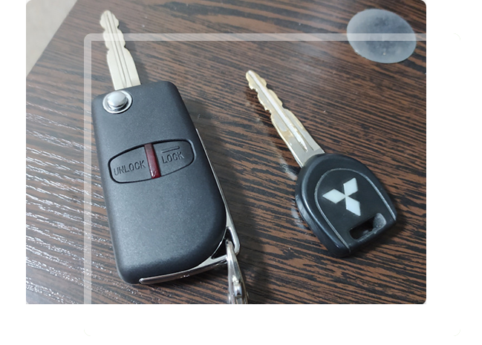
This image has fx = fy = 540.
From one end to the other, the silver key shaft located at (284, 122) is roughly 43 millimeters.
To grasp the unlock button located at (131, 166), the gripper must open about 13 millimeters.
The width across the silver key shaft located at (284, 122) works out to 9 millimeters.
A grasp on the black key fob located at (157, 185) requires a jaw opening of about 39 millimeters.
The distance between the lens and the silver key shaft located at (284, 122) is 218 millimeters.
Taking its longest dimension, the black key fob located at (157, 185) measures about 69 millimeters.
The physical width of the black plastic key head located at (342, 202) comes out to 31 millimeters.
